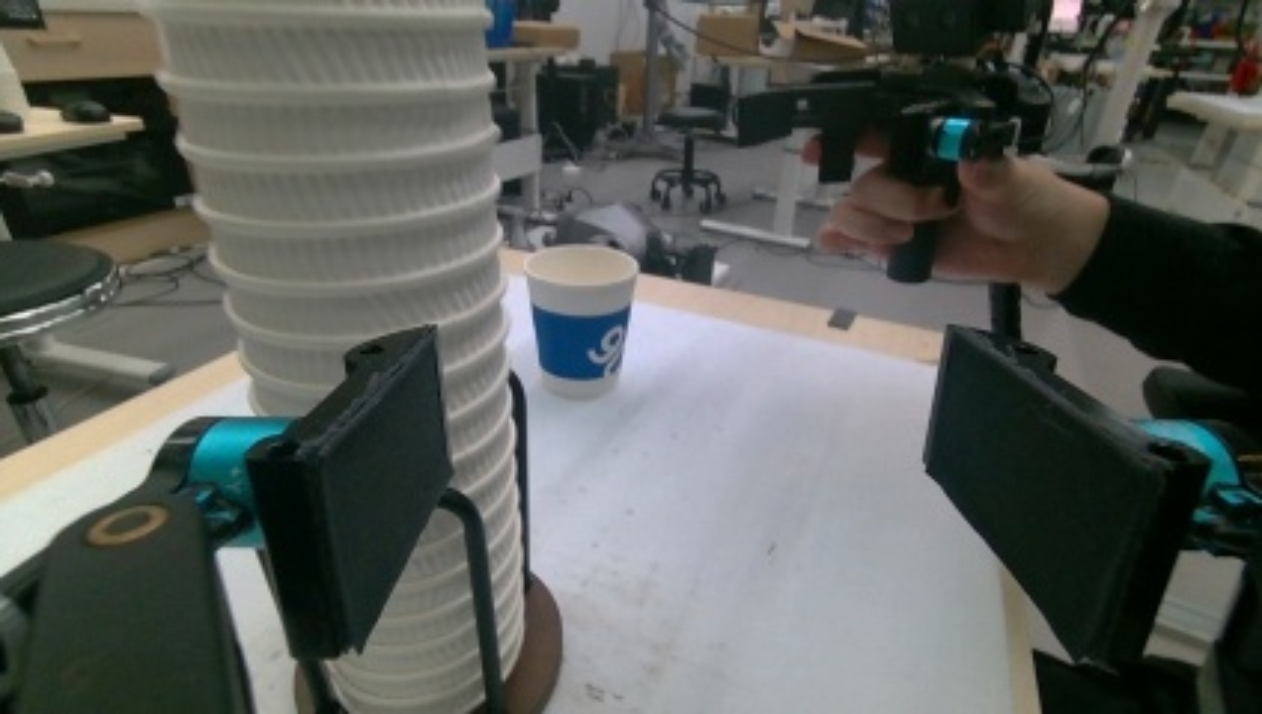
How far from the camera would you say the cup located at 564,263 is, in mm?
About 472 millimeters.
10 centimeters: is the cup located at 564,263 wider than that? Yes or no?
No.
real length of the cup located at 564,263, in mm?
About 110 millimeters.
